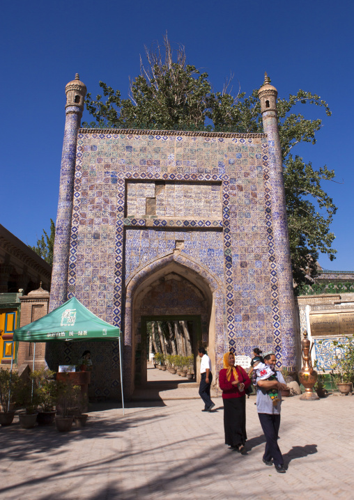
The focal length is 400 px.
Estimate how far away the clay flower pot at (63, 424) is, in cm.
669.9
